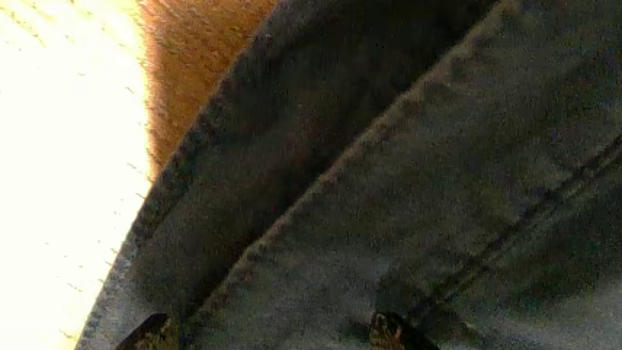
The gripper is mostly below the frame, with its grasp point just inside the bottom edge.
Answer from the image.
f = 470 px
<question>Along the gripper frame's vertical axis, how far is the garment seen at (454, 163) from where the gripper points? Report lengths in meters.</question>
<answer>0.028m up</answer>
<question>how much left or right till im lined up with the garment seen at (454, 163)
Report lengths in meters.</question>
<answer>0.040m right</answer>
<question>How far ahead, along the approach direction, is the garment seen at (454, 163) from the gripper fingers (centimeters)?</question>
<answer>approx. 2.4cm</answer>
